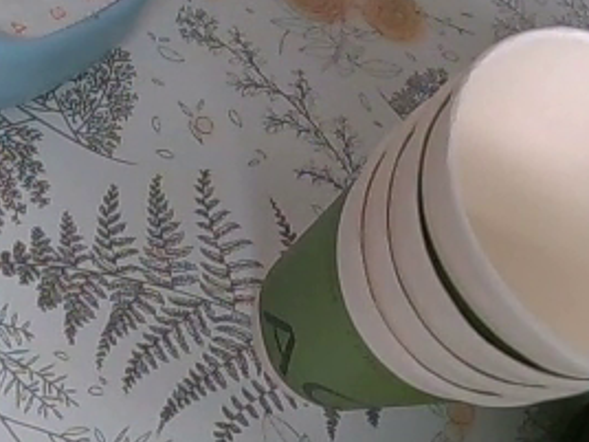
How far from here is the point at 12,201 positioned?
304 millimetres

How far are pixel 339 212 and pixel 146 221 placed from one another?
0.328 feet

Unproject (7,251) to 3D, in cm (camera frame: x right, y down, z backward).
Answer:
(-10.0, 1.1, -29.7)

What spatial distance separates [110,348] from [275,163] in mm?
104

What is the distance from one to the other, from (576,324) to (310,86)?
6.82 inches

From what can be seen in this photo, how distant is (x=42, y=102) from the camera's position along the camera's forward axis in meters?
0.32

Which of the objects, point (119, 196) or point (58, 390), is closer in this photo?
point (58, 390)

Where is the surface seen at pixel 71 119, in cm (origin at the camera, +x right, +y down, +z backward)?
(-8.4, -3.8, -32.3)

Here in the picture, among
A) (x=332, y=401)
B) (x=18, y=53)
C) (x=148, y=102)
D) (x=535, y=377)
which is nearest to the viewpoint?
(x=535, y=377)

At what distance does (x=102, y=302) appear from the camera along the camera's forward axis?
30.5cm

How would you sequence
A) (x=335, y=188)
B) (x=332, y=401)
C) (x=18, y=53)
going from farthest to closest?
(x=335, y=188) > (x=332, y=401) > (x=18, y=53)

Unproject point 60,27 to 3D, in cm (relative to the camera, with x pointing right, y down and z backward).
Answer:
(-8.1, -6.6, -29.8)

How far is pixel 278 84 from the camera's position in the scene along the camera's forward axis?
36.7 centimetres

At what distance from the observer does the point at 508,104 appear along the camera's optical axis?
220mm

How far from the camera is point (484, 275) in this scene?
0.18 metres

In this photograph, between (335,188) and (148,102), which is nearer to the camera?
(148,102)

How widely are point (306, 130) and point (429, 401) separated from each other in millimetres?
146

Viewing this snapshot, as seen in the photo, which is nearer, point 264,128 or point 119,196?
point 119,196

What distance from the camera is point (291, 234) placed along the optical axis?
0.35 metres

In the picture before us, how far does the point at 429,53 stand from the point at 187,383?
197mm

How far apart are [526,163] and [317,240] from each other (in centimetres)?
6.6

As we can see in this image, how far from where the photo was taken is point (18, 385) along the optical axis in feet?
0.93

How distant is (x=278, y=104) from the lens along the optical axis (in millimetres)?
364
